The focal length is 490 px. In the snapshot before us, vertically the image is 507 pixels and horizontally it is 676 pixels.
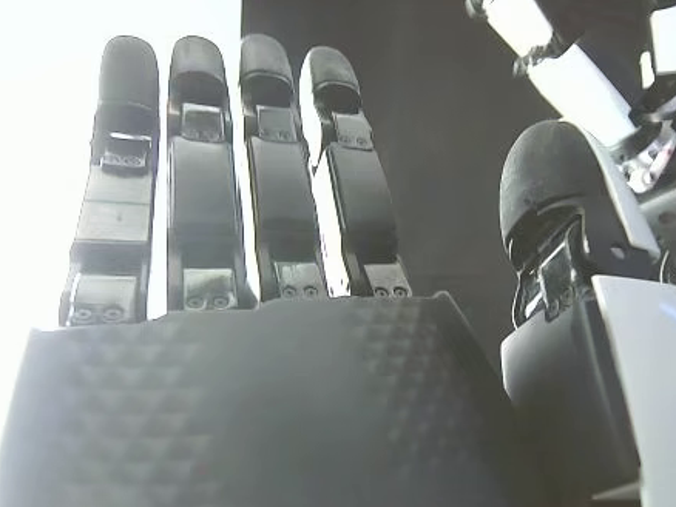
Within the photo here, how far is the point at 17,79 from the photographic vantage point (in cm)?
47.1

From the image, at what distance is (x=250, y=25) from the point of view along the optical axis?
2.150 ft

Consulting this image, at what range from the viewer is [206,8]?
0.605m

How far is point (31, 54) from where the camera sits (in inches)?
18.80
